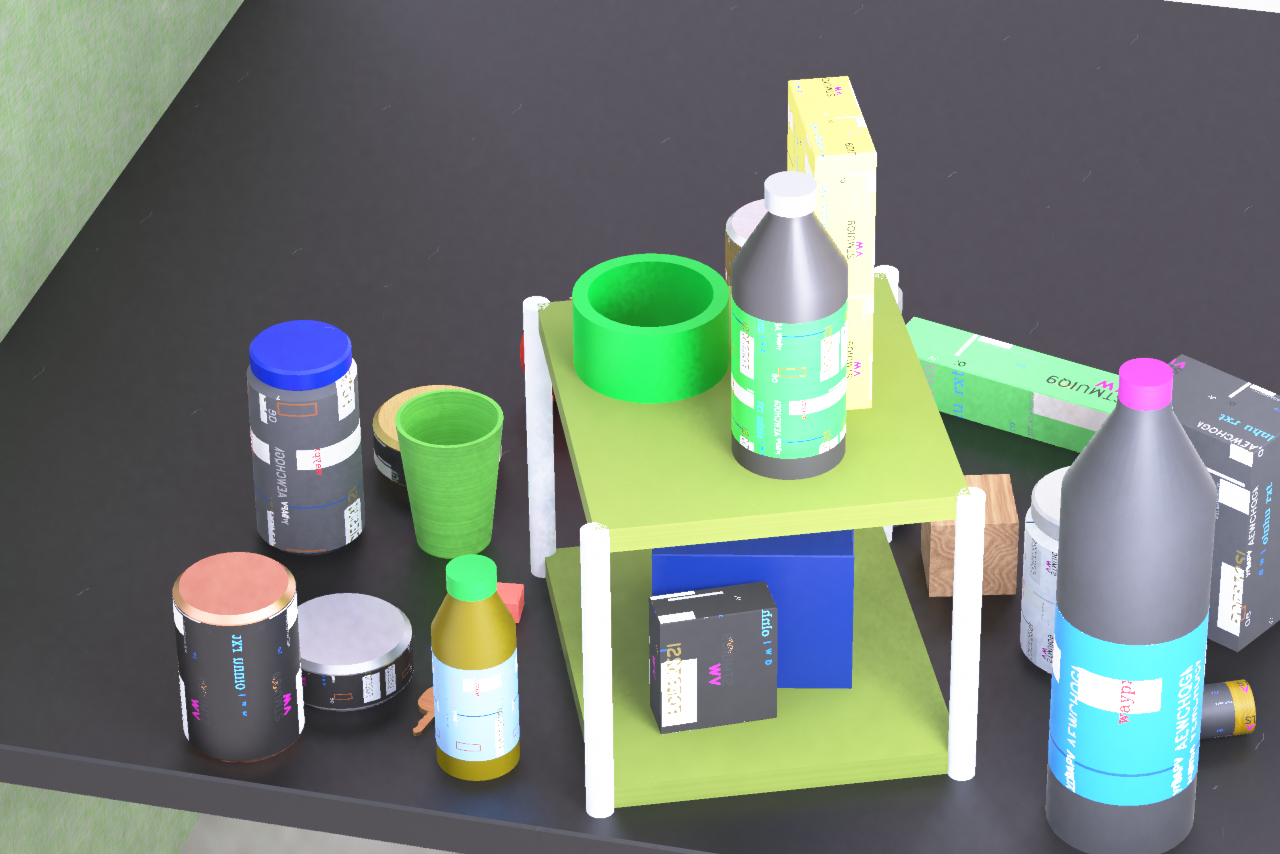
- Let me know whether the surface at column 493, row 751 is farther from the camera than 5.3 m. (Y/N)
- N.
- Let me know whether the jar seen at column 305, row 437 is farther from the camera than 6.2 m. (Y/N)
- N.
- Let me know whether the surface at column 712, row 511 is farther from the camera than 1 m. (Y/N)
- Y.
- Let me know whether the box seen at column 713, row 657 is farther from the camera than 6 m. (Y/N)
- N.
- Let me know whether the bottle seen at column 475, row 674 is farther from the camera than 6 m. (Y/N)
- N.
- Let me know whether the surface at column 564, row 483 is farther from the camera than 1 m. (Y/N)
- Y.
- How far does the camera sit from the surface at column 419, row 383 in metres?
- As far as I can tell, the surface at column 419, row 383 is 3.06 m from the camera.
